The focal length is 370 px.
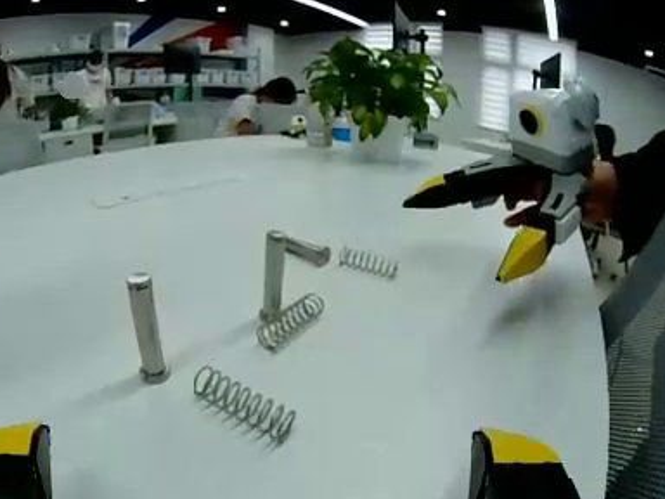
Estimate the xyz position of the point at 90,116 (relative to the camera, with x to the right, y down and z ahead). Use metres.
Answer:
(-2.125, -1.246, 2.635)

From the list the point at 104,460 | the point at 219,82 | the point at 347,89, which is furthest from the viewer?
the point at 219,82

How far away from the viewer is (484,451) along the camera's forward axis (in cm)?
9.0

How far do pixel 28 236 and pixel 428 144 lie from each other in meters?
1.563

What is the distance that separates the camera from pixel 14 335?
16.8 centimetres

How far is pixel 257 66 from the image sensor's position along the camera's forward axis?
5951 millimetres

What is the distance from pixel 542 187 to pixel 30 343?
410 mm

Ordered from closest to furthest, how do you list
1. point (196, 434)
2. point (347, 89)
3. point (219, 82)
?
point (196, 434), point (347, 89), point (219, 82)

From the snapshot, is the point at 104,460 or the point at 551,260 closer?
the point at 104,460

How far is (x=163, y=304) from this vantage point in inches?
9.22

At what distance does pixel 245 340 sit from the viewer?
21.1cm

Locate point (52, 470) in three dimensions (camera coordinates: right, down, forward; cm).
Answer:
(-11.3, 9.4, 9.9)

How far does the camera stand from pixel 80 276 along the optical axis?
251mm

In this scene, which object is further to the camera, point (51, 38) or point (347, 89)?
point (51, 38)

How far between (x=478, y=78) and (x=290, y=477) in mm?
5549

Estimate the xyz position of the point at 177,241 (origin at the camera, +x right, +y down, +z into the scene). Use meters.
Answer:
(-0.153, -0.009, 0.340)

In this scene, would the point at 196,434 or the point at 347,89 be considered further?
the point at 347,89

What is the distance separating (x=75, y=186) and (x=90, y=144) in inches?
93.48

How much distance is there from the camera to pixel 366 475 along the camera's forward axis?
0.132 m

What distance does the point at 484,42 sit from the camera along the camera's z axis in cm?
439.7

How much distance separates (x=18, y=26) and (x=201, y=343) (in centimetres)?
586.2

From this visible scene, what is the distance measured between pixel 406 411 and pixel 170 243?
0.271 meters

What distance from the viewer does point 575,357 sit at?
22.1cm
